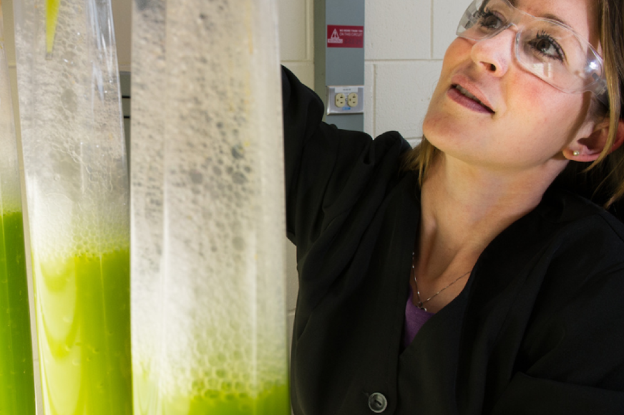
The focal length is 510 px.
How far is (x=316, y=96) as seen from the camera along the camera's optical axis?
40.7 inches

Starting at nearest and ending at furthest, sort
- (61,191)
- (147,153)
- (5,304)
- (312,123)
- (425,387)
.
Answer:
(147,153) → (61,191) → (5,304) → (425,387) → (312,123)

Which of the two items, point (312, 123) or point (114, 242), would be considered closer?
point (114, 242)

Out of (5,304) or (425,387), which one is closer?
(5,304)

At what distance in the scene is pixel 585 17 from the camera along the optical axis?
853 millimetres

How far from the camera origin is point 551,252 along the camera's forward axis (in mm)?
849

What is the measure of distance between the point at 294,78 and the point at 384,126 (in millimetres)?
760

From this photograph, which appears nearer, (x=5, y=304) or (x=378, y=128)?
(x=5, y=304)

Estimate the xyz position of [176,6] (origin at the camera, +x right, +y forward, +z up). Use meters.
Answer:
(-0.07, 0.24, 0.10)

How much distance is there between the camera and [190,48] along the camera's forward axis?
237 mm

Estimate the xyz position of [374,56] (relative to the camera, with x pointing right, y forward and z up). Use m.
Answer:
(0.20, 1.65, 0.49)

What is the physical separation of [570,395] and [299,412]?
0.52 meters

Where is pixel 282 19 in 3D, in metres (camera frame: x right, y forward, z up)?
(-0.08, 1.45, 0.55)

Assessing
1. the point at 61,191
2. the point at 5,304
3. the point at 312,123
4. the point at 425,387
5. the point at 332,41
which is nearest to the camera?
the point at 61,191

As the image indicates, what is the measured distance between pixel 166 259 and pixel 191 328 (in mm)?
37

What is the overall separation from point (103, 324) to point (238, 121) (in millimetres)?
197

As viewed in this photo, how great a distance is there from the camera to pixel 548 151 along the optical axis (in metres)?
0.91

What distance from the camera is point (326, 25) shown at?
1.45m

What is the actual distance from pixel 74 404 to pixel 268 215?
0.22 metres

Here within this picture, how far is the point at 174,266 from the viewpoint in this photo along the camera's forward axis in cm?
25

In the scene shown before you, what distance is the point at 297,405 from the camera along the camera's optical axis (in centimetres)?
103

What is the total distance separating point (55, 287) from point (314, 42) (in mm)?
1317

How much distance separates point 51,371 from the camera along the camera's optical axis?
35 cm
